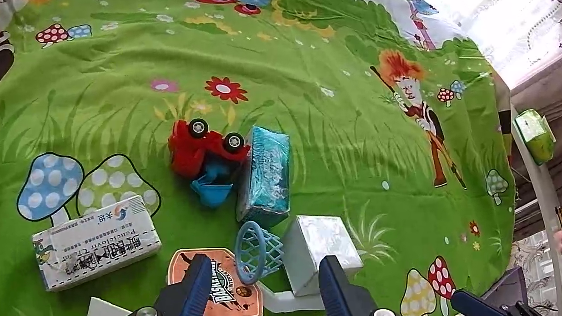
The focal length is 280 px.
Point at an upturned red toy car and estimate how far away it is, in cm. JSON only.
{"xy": [204, 150], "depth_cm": 17.9}
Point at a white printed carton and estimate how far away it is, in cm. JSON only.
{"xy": [96, 247], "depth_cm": 12.8}
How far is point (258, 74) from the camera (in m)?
0.274
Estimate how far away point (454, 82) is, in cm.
40.2
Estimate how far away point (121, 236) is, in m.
0.136
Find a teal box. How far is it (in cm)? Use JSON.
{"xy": [267, 174], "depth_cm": 19.1}
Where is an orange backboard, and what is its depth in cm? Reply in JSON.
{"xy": [223, 296], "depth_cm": 13.6}
